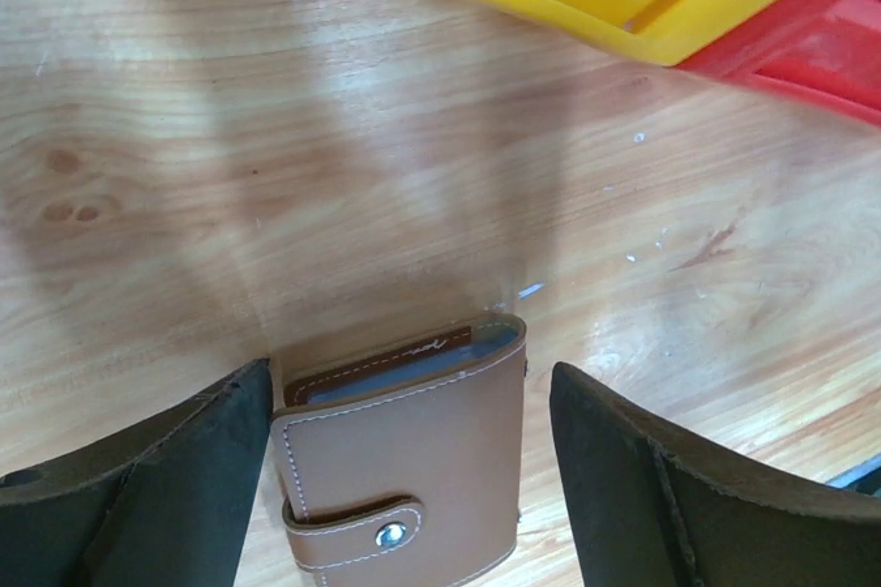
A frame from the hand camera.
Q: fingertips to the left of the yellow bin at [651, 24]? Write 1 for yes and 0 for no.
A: 1
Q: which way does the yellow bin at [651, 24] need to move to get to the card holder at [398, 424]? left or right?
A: left
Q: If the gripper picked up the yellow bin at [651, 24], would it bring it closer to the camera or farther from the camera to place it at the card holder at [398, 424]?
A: farther
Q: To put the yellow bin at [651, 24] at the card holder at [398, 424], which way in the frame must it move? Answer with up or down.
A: down
